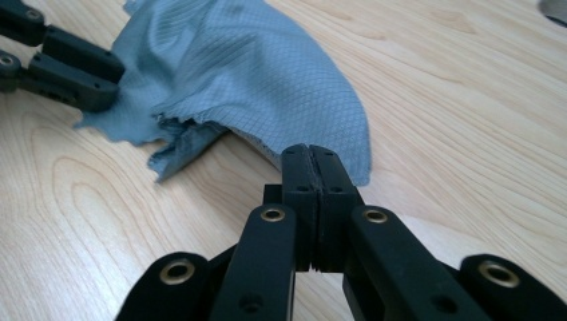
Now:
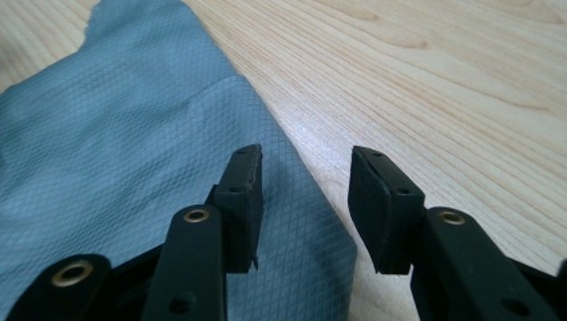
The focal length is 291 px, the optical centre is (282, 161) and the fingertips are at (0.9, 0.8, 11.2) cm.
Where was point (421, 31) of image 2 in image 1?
[381, 29]
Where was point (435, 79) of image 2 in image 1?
[389, 59]
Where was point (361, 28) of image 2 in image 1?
[339, 24]
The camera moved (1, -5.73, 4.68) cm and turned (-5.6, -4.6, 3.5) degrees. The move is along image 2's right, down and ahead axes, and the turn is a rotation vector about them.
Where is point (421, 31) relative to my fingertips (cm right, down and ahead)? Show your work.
Same point in image 1: (381, 29)
Lens distortion: small
With the camera's turn undone = (381, 29) rotated by (5.6, 4.6, -3.5) degrees = (404, -19)
Parallax in y = -19 - 31 = -50 px
Pixels from centre = -19 - 161 = -180 px
Depth = (focal length * move down - pixels from centre * move ahead) / parallax = (291 * (-5.73) - (-180) * 4.68) / (-50) = (-1667.43 - (-842.4)) / (-50) = -825.03 / (-50) = 16.5 cm
Right of the camera = (x - centre x) * depth / focal length = (421 - 282) * 16.5 / 291 = 7.9 cm
Down from the camera = (y - centre y) * depth / focal length = (31 - 161) * 16.5 / 291 = -7.4 cm
Offset = (right, down, depth) - fingertips = (7.9, -7.4, 16.5) - (0.9, 0.8, 11.2) = (7.0, -8.2, 5.3) cm
If I closed now, would that point be between the fingertips? no
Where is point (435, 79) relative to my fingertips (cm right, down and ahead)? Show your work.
Same point in image 1: (389, 59)
Lens distortion: small
With the camera's turn undone = (389, 59) rotated by (5.6, 4.6, -3.5) degrees = (414, 14)
Parallax in y = 14 - 79 = -65 px
Pixels from centre = 14 - 161 = -147 px
Depth = (focal length * move down - pixels from centre * move ahead) / parallax = (291 * (-5.73) - (-147) * 4.68) / (-65) = (-1667.43 - (-687.96)) / (-65) = -979.47 / (-65) = 15.1 cm
Right of the camera = (x - centre x) * depth / focal length = (435 - 282) * 15.1 / 291 = 7.9 cm
Down from the camera = (y - centre y) * depth / focal length = (79 - 161) * 15.1 / 291 = -4.3 cm
Offset = (right, down, depth) - fingertips = (7.9, -4.3, 15.1) - (0.9, 0.8, 11.2) = (7.0, -5.1, 3.9) cm
If I closed now, would that point be between the fingertips? no
